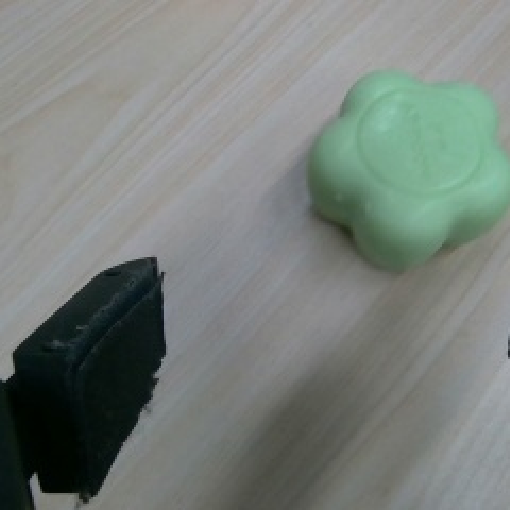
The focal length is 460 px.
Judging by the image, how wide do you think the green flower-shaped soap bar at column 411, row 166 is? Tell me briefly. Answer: I'd say 6.0 centimeters.
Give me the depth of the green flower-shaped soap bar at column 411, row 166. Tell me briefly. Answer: It's about 13.6 centimeters away.
